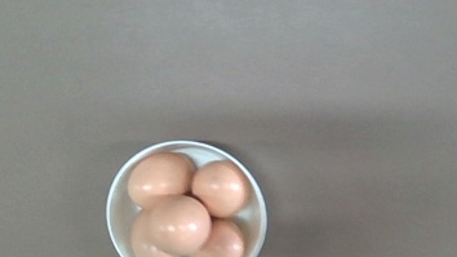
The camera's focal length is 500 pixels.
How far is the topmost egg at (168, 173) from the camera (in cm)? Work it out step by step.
Actual span ~ 5.1 cm
Edge pixels: (128, 190), (193, 164)
Span in the image = sqrt((193 - 128)**2 + (190 - 164)**2) = 70 px
Distance = focal length * actual span / span in the image = 500 * 5.1 / 70 = 36.4 cm
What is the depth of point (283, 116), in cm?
39.9
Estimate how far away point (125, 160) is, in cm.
41.0
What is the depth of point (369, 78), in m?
0.391
